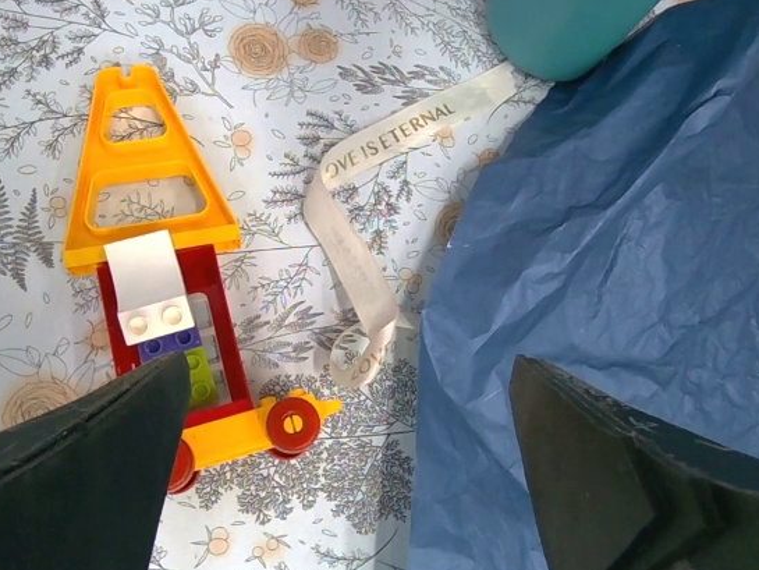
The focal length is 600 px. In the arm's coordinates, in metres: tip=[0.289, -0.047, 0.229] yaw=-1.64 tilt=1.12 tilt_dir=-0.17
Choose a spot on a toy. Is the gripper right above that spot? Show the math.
Toy: at (148, 258)
Going straight down, the gripper lands at: (287, 406)
Gap right in the image ≈ -0.071 m
Gap up in the image ≈ 0.069 m
Image right, in the arm's axes = (cos(yaw), sin(yaw)) = (cos(-1.64), sin(-1.64)) = (-0.069, -0.998)
Image up, in the arm's axes = (-sin(yaw), cos(yaw)) = (0.998, -0.069)
Move = gap right · image right + gap up · image up = -0.071 · (-0.069, -0.998) + 0.069 · (0.998, -0.069) = (0.074, 0.066) m
New position = tip + move = (0.289, -0.047) + (0.074, 0.066) = (0.363, 0.019) m
Length of the move = √(0.074² + 0.066²) = 0.099 m
Lined up (within 0.02 m)? 0.099 ≥ 0.02, so no
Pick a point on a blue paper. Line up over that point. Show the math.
Blue paper: at (677, 206)
Going straight down, the gripper lands at: (287, 406)
Gap right in the image ≈ 0.266 m
Gap up in the image ≈ 0.141 m
Image right, in the arm's axes = (cos(yaw), sin(yaw)) = (cos(-1.64), sin(-1.64)) = (-0.069, -0.998)
Image up, in the arm's axes = (-sin(yaw), cos(yaw)) = (0.998, -0.069)
Move = gap right · image right + gap up · image up = 0.266 · (-0.069, -0.998) + 0.141 · (0.998, -0.069) = (0.122, -0.275) m
New position = tip + move = (0.289, -0.047) + (0.122, -0.275) = (0.411, -0.322) m
Length of the move = √(0.122² + (-0.275)²) = 0.301 m
Lined up to begin with (within 0.02 m)? 0.301 ≥ 0.02, so no
